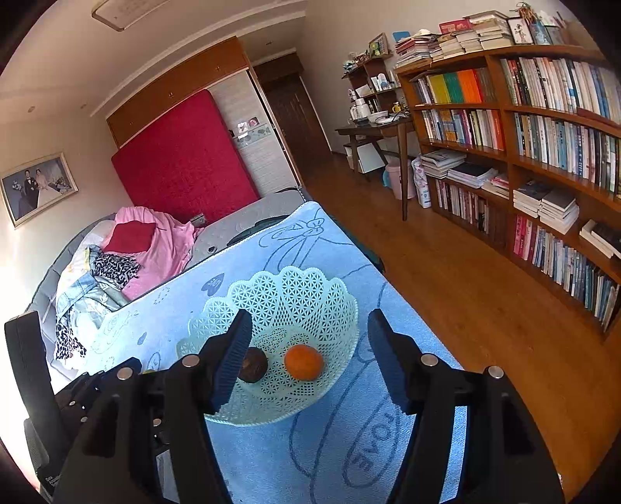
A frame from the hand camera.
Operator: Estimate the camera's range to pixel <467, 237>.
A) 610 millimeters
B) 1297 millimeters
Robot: B
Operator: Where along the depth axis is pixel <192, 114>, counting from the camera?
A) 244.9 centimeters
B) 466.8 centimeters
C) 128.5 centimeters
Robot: A
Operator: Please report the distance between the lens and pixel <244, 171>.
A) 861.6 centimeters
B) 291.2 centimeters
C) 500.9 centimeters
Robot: B
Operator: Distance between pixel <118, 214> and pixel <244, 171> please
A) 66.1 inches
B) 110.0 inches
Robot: A
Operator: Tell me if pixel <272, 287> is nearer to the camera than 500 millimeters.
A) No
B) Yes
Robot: B
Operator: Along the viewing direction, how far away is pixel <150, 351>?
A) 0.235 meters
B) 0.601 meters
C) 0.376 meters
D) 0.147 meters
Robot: C
